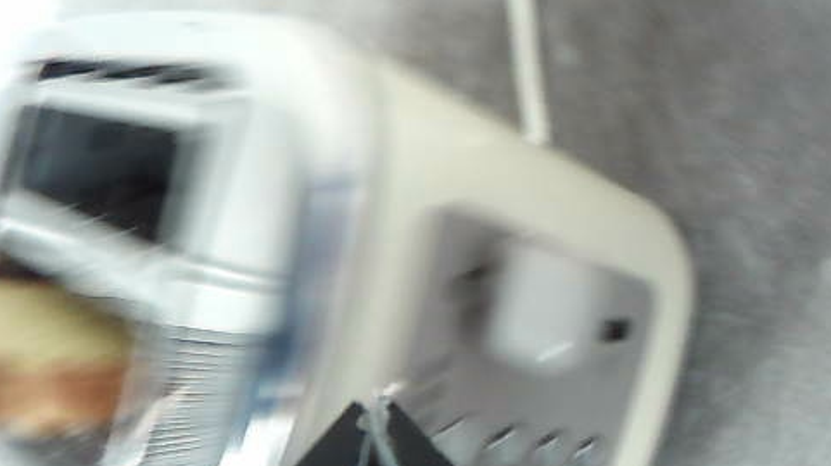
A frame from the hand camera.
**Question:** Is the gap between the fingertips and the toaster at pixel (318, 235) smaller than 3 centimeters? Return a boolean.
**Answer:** false

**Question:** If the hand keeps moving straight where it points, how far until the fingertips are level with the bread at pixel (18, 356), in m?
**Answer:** 0.072 meters or so.

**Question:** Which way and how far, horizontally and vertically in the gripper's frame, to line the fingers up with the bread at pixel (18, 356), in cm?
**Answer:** You'd move 9.7 centimeters to the left and 2.5 centimeters down.

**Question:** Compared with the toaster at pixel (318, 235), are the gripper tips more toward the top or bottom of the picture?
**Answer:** The gripper tips are closer to the bottom edge than the toaster at pixel (318, 235).

